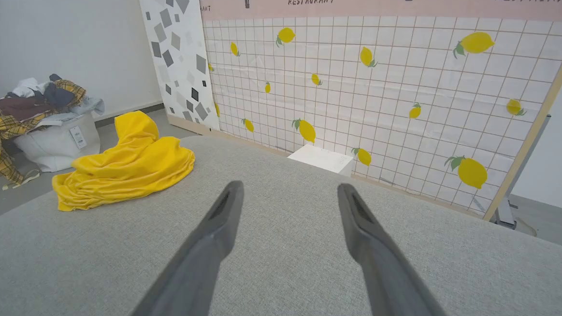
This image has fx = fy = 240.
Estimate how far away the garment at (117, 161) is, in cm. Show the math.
Physical size: about 20.7 cm
Edge pixels: (53, 185), (177, 139)
Size in the image = sqrt((177 - 53)^2 + (185 - 139)^2) = 132 px
Distance = focal length * physical size / size in the image = 240 * 20.7 / 132 = 37.6 cm
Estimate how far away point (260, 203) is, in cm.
35.3
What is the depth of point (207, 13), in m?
1.068
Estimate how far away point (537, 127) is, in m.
0.588
